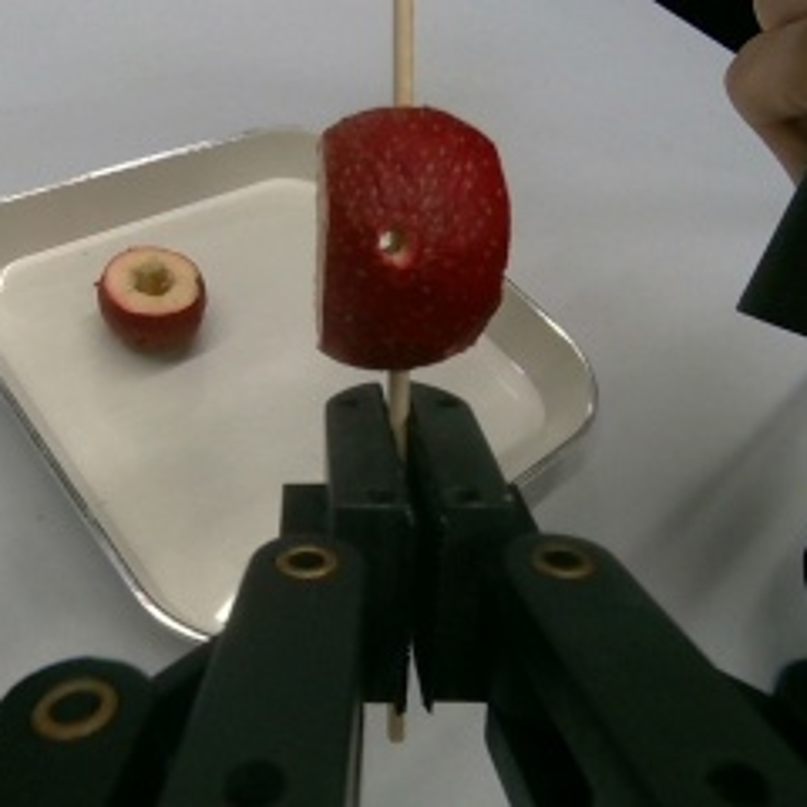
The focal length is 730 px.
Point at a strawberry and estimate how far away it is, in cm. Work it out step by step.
Pixel: (411, 193)
Opposite edges: (413, 109), (413, 364)
Apparent size = 364 − 109 = 255 px
True size ≈ 2.9 cm
Distance = focal length × true size / apparent size = 730 × 2.9 / 255 = 8.3 cm
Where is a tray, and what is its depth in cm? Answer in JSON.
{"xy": [176, 438], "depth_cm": 19.2}
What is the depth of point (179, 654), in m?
0.16
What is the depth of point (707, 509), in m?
0.22
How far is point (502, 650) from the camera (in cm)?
7.2
